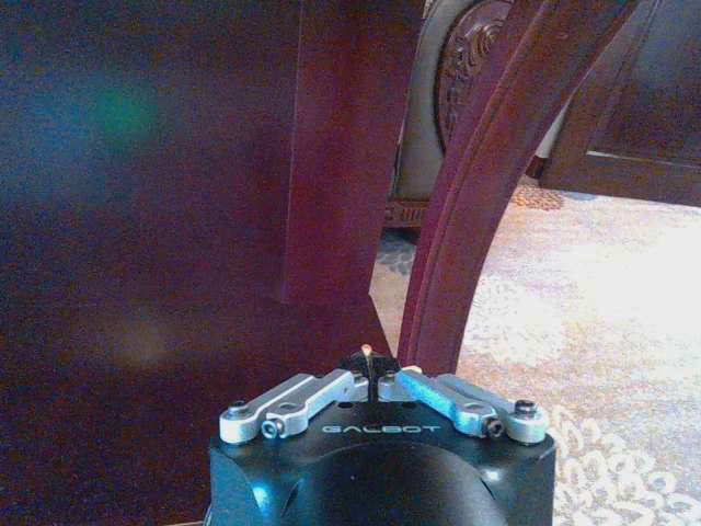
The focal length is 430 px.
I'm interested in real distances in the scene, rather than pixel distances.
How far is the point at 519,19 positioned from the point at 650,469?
819 millimetres

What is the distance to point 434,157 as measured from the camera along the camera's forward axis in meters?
1.092

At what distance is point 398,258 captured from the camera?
1156 mm

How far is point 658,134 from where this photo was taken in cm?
170.3

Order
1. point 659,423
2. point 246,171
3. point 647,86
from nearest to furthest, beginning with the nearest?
point 246,171
point 659,423
point 647,86

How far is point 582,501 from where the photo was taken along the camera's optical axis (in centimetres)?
68.8

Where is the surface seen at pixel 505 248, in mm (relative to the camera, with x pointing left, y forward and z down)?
(-498, 1333, -55)

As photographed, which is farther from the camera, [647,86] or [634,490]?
[647,86]

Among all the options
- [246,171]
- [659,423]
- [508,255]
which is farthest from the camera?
[508,255]

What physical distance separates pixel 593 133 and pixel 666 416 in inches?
48.89

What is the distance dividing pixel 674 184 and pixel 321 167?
5.970ft

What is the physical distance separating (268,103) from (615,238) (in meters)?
1.377

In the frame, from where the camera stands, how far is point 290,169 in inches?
28.21

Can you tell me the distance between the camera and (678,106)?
1.641 m

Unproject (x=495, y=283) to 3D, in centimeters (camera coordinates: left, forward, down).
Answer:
(-41.0, 117.2, 4.8)

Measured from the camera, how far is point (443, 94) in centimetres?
100.3

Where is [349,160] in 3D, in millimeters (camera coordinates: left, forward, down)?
(-7, 730, -179)

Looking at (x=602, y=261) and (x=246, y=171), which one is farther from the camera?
(x=602, y=261)

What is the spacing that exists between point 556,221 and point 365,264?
3.313 feet

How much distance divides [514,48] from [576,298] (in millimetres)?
1030

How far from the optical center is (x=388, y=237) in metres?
1.241

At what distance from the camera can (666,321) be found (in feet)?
3.732

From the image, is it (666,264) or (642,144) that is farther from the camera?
(642,144)
